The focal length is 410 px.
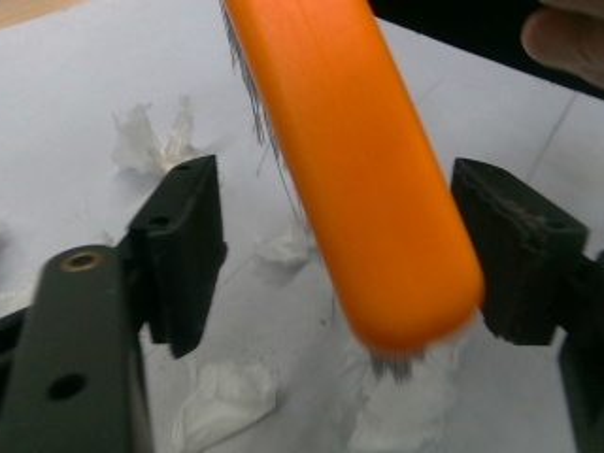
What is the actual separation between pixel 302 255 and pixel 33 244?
0.130m

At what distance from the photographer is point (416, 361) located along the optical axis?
0.567 ft

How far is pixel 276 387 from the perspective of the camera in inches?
6.35

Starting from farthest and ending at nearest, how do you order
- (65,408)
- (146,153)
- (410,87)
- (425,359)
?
(410,87)
(146,153)
(425,359)
(65,408)

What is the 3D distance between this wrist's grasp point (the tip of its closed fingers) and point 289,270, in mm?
96

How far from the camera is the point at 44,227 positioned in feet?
0.674

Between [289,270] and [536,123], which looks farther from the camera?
[536,123]

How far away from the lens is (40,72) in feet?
0.959

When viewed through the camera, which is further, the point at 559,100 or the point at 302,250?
the point at 559,100

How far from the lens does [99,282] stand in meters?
0.072

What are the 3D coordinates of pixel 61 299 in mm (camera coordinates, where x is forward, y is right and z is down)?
(68, -39, 12)

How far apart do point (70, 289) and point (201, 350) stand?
0.109 metres

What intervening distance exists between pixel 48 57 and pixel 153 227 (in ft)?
0.997

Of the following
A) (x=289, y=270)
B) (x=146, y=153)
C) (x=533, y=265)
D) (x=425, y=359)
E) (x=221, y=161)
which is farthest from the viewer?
(x=221, y=161)

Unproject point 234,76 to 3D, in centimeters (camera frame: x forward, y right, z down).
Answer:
(30.8, -5.0, -11.3)

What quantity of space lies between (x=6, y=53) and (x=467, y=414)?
37.6 cm

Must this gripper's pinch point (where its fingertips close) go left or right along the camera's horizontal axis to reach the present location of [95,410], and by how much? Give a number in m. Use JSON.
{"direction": "left", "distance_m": 0.032}

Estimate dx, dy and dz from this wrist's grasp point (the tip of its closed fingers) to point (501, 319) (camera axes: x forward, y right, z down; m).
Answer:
(-0.021, 0.036, 0.025)

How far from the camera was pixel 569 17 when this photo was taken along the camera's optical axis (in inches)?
4.58

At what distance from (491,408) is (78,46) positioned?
1.193 feet

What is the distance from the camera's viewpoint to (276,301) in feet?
0.618

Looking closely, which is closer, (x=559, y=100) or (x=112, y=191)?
(x=112, y=191)

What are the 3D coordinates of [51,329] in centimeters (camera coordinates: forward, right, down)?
(6.2, -3.7, 1.5)

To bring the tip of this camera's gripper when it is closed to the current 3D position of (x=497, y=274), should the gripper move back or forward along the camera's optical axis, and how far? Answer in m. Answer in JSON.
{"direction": "back", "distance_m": 0.020}

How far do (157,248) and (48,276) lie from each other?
0.062 ft

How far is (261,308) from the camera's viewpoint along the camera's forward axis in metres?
0.185

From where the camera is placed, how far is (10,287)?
183 millimetres
